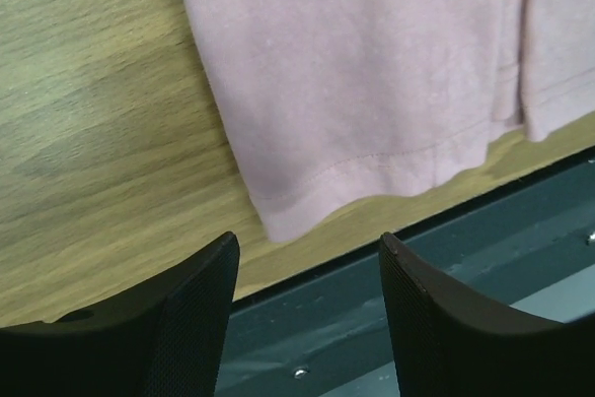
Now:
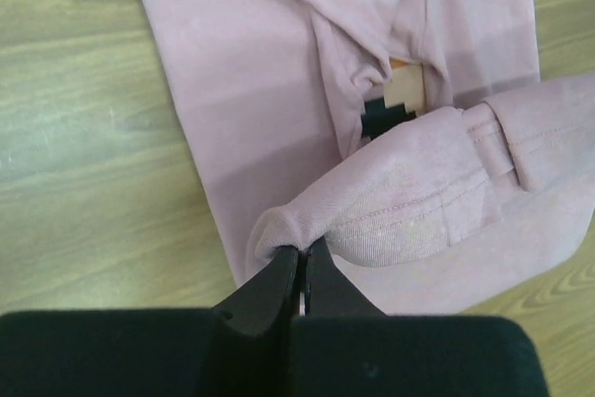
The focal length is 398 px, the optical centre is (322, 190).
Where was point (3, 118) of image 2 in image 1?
out of view
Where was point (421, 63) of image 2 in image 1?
out of view
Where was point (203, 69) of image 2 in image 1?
out of view
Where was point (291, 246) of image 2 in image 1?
on the gripper
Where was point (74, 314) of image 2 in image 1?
on the gripper
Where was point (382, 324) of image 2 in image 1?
on the gripper
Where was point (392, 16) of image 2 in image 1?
out of view
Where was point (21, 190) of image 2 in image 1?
out of view
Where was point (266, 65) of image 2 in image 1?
out of view
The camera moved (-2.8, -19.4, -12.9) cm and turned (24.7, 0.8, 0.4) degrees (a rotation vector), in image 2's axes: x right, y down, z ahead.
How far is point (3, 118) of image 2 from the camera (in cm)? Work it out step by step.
Same point in image 1: out of view, so can't triangulate
Depth ≈ 17.9 cm
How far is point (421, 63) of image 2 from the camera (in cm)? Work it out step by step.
Same point in image 1: out of view, so can't triangulate
Depth ≈ 24.6 cm
